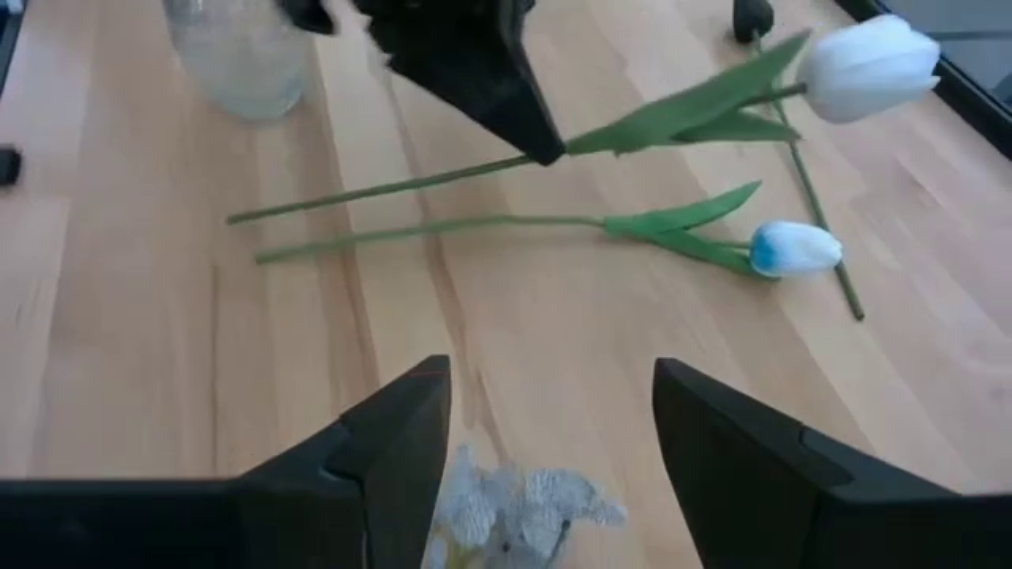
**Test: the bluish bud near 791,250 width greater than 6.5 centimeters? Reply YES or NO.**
NO

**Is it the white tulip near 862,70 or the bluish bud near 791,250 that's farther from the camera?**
the bluish bud

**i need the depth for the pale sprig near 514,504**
18.3 centimeters

